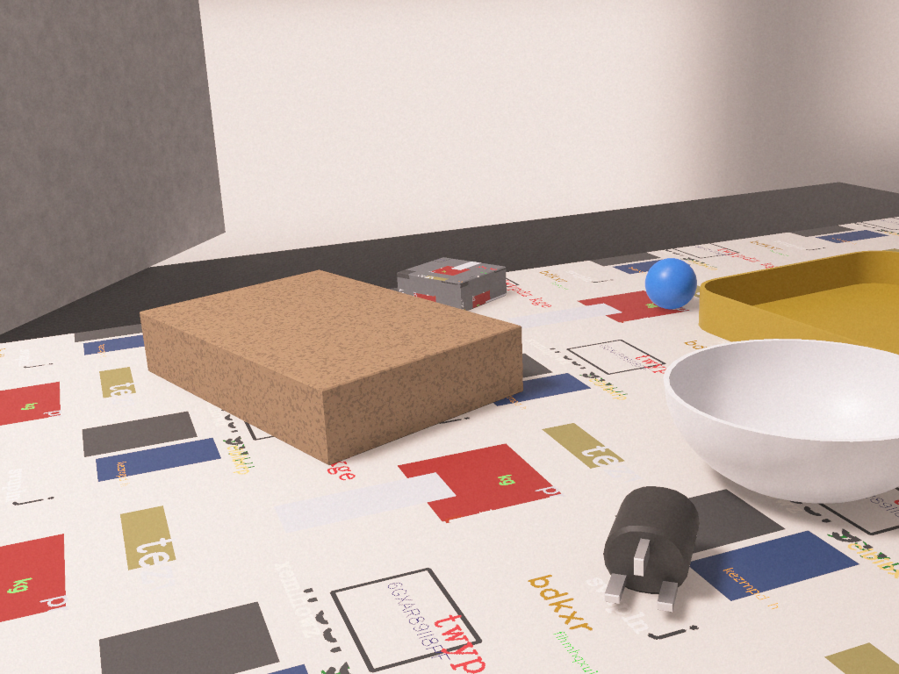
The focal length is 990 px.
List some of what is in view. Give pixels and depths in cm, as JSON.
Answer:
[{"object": "ball", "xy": [671, 283], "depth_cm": 80.8}, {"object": "box", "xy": [454, 283], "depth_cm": 84.3}]

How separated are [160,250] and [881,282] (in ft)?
15.51

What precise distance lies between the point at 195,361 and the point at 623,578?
0.36m

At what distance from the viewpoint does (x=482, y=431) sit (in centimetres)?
60.7

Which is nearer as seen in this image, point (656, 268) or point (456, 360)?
point (456, 360)

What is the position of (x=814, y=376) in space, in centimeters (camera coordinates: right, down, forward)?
(21.4, 2.3, 57.9)

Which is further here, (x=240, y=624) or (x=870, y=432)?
(x=870, y=432)

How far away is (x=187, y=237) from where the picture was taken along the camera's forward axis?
214.03 inches

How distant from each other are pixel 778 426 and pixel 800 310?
10.28 inches

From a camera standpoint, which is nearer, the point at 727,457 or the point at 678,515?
the point at 678,515

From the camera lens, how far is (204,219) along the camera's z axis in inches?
220.95

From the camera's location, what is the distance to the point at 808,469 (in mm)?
459

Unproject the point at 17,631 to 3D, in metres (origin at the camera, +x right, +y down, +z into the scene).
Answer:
(-0.186, 0.127, 0.425)

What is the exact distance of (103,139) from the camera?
15.309ft

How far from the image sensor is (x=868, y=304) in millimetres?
812

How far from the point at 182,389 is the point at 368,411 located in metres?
0.19

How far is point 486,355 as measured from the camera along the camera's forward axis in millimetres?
636

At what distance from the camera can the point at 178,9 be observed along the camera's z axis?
5.25 metres
